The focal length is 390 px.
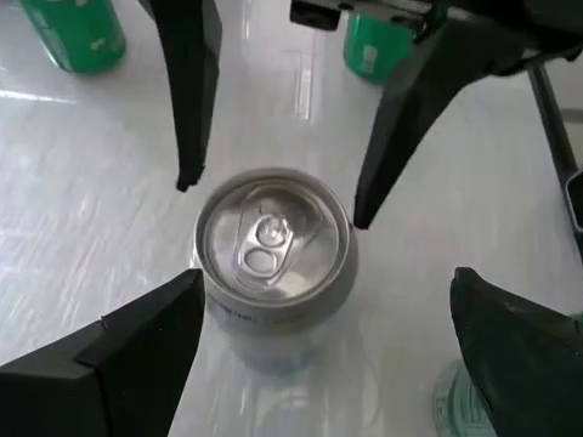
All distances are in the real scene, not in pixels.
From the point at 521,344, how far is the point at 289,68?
0.32m

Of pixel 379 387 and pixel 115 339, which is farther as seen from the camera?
pixel 379 387

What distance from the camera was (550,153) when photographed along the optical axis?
31.6 centimetres

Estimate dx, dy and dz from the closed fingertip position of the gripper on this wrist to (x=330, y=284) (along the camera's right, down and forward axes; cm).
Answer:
(0.2, 0.2, 2.0)

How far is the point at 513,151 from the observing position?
0.32 meters

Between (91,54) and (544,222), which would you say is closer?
(544,222)

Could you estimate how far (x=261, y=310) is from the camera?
126 millimetres

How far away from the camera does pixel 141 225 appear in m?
0.28

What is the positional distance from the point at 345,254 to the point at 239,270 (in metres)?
0.04

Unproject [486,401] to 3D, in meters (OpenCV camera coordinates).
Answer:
(0.044, 0.041, 0.087)

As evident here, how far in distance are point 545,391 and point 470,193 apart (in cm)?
24.8

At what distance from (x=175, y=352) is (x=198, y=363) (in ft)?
0.53

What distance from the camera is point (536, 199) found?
29.5cm

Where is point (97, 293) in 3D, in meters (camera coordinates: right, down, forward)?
(-0.125, 0.048, 0.252)

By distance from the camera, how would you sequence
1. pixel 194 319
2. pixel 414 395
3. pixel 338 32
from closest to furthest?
pixel 194 319
pixel 414 395
pixel 338 32

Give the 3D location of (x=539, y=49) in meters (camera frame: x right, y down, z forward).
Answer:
(0.083, -0.057, 0.131)

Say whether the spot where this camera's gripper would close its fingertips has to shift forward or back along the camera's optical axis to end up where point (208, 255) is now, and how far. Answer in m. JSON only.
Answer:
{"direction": "forward", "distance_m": 0.023}

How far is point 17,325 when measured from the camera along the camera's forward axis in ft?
0.79

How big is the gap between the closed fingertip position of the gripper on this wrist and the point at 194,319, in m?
0.04

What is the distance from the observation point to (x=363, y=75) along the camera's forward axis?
33.5 centimetres

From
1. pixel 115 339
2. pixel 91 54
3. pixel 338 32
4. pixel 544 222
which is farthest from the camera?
pixel 338 32

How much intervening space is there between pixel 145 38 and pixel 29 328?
10.64 inches

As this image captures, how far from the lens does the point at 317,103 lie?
334mm

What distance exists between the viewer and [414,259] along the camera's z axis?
0.27 m

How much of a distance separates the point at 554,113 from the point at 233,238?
33.2 centimetres

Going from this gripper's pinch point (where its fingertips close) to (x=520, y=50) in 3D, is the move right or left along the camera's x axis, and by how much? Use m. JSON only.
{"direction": "right", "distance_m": 0.060}

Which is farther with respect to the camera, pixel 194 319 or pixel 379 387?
pixel 379 387
